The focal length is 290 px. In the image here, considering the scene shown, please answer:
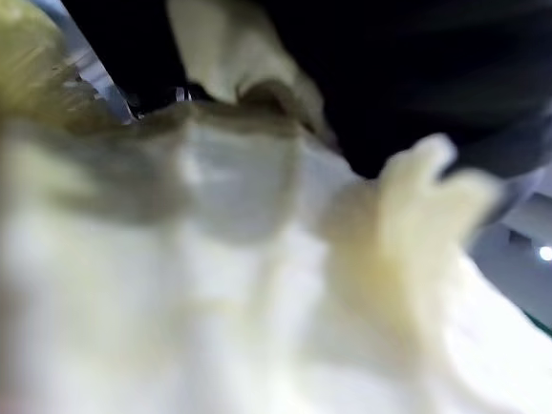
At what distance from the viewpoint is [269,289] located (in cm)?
6.7

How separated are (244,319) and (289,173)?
0.122ft

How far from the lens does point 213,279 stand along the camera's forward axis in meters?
0.065

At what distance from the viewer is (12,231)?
2.40 inches

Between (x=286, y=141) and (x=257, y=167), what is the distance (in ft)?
0.036

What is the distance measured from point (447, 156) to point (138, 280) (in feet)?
0.216

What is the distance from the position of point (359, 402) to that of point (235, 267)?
0.040 meters

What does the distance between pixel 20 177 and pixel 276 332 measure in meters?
0.066

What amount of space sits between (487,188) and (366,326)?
42 mm

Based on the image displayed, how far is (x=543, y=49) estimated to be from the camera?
0.173 ft

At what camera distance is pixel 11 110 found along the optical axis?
0.071m

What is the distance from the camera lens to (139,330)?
5.0 centimetres

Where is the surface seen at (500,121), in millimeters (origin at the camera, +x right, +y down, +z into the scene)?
(50, -19, 64)

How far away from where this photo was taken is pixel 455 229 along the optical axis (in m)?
0.060

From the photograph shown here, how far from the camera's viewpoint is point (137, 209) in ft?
0.203

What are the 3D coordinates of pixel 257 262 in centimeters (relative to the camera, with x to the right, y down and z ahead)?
(-0.5, 1.4, 7.0)

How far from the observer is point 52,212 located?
0.061 metres

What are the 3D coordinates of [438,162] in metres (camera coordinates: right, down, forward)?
(0.033, -0.009, 0.058)
